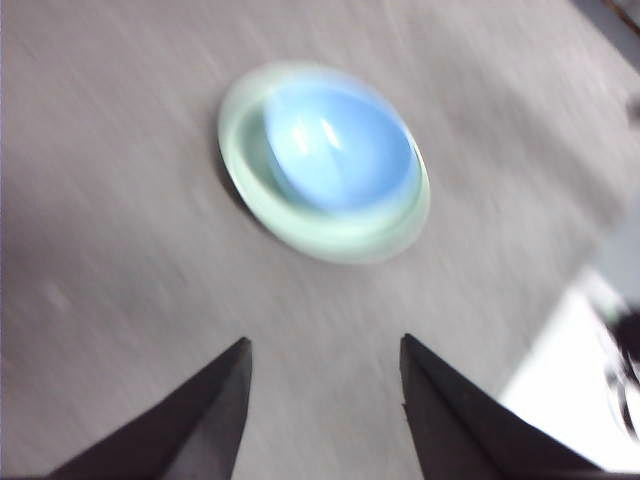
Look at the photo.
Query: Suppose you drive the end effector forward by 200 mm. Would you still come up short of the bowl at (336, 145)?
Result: yes
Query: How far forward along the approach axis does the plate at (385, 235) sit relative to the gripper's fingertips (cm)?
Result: 30.6 cm
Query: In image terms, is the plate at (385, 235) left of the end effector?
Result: no
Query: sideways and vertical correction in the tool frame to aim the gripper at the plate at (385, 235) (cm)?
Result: 5.5 cm right; 7.7 cm down
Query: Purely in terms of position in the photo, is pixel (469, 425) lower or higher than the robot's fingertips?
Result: lower
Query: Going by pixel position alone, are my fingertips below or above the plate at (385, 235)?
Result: below
